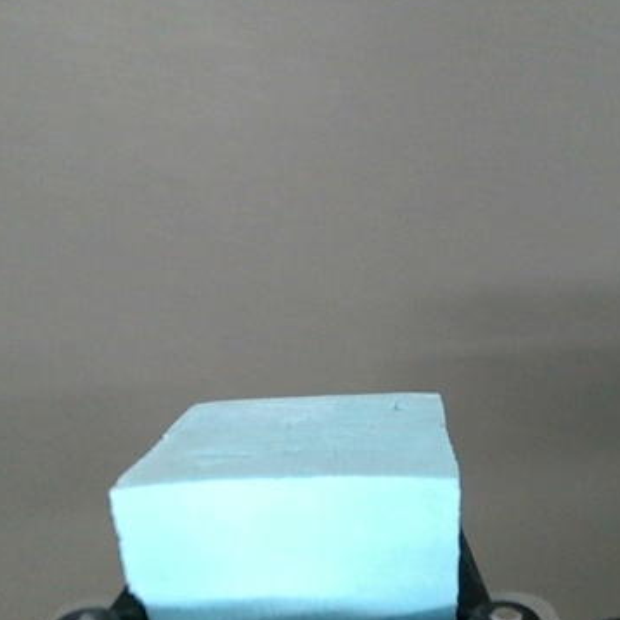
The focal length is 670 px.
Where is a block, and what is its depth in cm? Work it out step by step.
Pixel: (290, 525)
Edges: (123, 567), (456, 567)
Apparent size = 456 - 123 = 333 px
Real size ≈ 5.9 cm
Distance from the camera = focal length * real size / apparent size = 670 * 5.9 / 333 = 11.9 cm
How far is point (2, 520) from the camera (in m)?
0.464
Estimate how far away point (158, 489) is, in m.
0.114
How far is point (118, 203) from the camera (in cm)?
40.4
